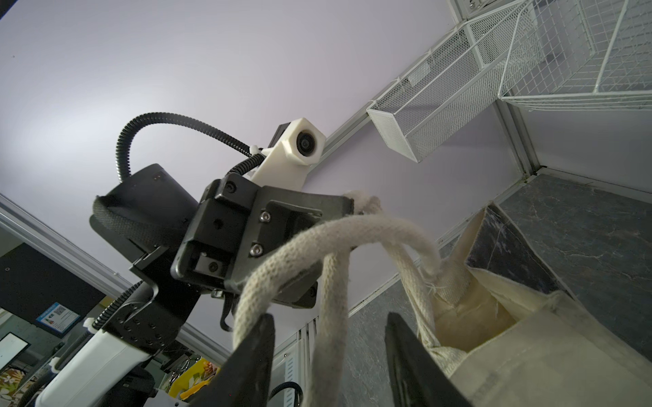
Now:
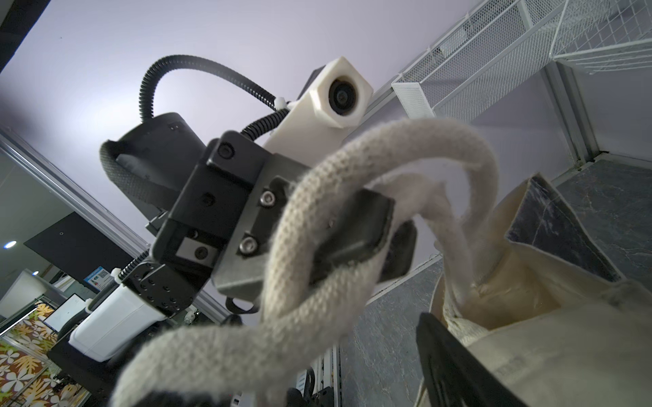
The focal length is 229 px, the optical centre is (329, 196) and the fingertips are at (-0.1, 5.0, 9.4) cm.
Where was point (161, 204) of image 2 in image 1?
[160, 242]
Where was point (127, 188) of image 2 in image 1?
[130, 233]
